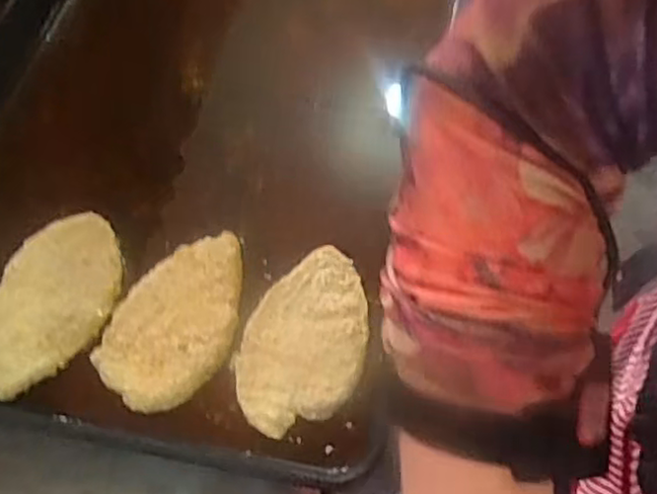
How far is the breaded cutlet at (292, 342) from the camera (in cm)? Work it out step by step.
Edges: (353, 261), (246, 421)
Actual span: about 13.7 cm
Apparent span = sqrt((353 - 246)^2 + (421 - 261)^2) = 192 px
Focal length: about 680 px
Depth = focal length * actual span / apparent span = 680 * 13.7 / 192 = 48.5 cm
